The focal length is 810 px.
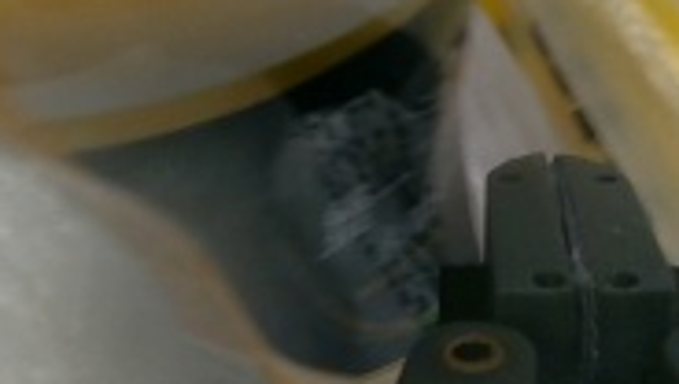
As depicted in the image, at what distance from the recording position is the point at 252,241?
0.075m

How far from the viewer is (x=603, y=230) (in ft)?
0.292

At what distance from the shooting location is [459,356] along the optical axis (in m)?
0.073

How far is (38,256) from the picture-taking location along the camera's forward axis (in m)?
0.199

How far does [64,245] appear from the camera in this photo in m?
0.199

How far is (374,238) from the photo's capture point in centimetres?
7.9

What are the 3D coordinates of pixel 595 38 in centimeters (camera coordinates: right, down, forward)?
(6.1, -3.7, 18.4)

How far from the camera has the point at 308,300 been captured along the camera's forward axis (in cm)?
8.5

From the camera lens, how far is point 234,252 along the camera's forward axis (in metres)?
0.076

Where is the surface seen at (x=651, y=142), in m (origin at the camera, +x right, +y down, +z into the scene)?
(0.071, -0.011, 0.175)

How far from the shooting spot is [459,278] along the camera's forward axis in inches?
3.52

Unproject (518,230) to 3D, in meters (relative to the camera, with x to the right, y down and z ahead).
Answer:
(0.021, 0.004, 0.091)
